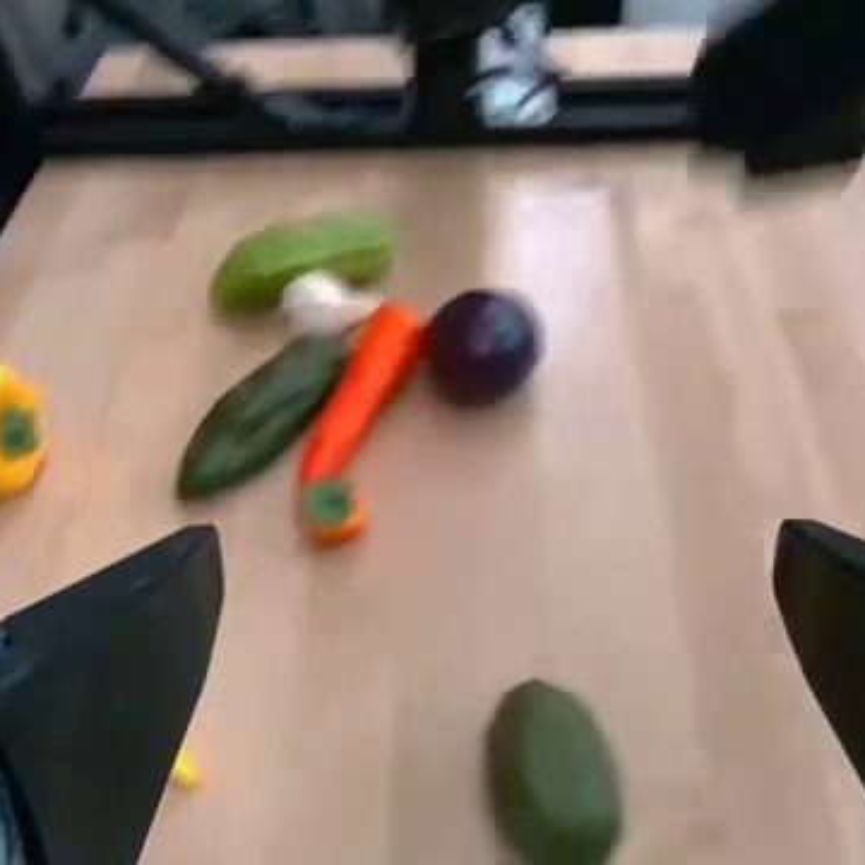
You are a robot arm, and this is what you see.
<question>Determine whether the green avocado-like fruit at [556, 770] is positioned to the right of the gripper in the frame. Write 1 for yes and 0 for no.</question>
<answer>1</answer>
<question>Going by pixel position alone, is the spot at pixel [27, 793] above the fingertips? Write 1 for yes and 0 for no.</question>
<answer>0</answer>
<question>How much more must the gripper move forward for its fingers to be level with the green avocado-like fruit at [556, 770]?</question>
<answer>around 142 millimetres</answer>
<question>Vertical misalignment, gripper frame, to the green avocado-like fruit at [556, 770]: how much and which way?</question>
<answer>174 millimetres down</answer>
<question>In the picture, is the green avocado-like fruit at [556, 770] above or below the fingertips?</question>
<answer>below</answer>
